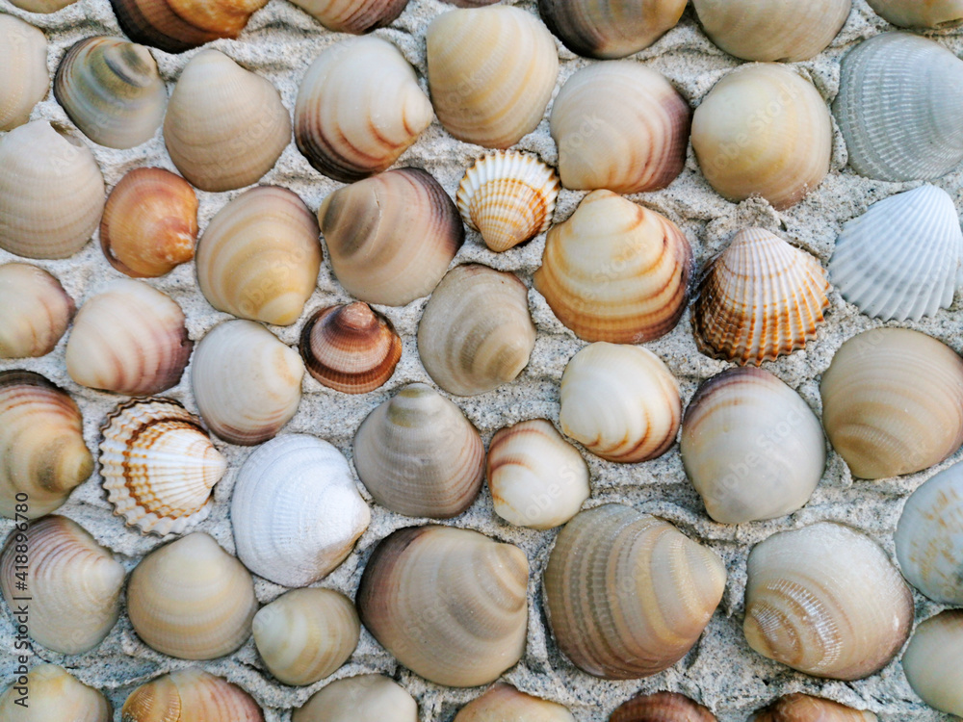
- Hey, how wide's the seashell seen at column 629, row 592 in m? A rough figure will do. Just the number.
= 0.04
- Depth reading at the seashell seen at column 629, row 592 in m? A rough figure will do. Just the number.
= 0.20
